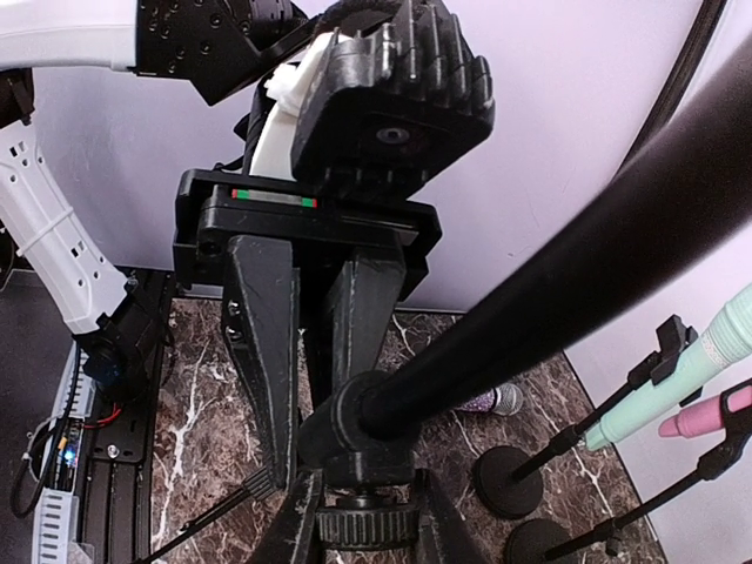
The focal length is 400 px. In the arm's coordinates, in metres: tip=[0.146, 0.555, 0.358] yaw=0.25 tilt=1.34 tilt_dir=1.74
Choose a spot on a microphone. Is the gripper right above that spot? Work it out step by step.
Microphone: pixel (696, 369)
Where the gripper would land: (366, 487)
Offset right in the picture ~ 0.274 m
Offset up in the picture ~ 0.098 m
Picture right, in the arm's axes = (cos(yaw), sin(yaw)) = (cos(0.25), sin(0.25)) = (0.969, 0.247)
Picture up, in the arm's axes = (-sin(yaw), cos(yaw)) = (-0.247, 0.969)
Move = offset right * picture right + offset up * picture up = 0.274 * (0.969, 0.247) + 0.098 * (-0.247, 0.969) = (0.241, 0.163) m
Target = tip + move = (0.146, 0.555) + (0.241, 0.163) = (0.387, 0.718) m
Distance to move = sqrt(0.241**2 + 0.163**2) = 0.291 m
Lined up (within 0.02 m)? 0.291 >= 0.02, so no
